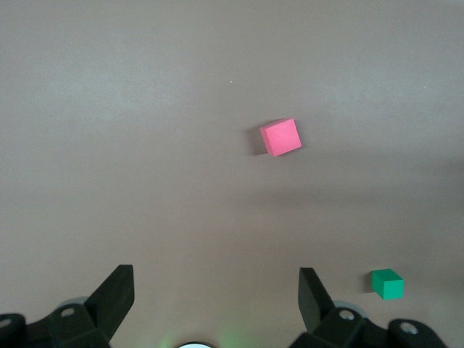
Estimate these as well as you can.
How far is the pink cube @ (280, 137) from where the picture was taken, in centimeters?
About 55.7 centimeters

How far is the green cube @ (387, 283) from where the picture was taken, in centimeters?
About 66.3 centimeters

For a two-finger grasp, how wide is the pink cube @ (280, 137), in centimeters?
About 6.6 centimeters

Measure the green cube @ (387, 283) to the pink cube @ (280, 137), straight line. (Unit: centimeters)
About 44.1 centimeters

